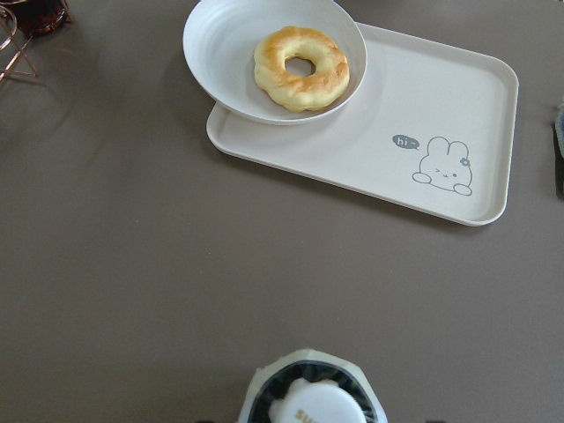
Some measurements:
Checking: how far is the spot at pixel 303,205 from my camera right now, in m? Its depth is about 0.40 meters.
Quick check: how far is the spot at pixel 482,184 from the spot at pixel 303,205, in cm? About 18 centimeters apart.
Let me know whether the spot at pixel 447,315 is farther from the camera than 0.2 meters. Yes
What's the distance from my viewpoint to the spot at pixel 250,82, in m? 0.44 meters or so.
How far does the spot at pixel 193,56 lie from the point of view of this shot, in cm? The camera is 43 centimeters from the spot at pixel 193,56.
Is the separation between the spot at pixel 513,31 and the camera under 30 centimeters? No
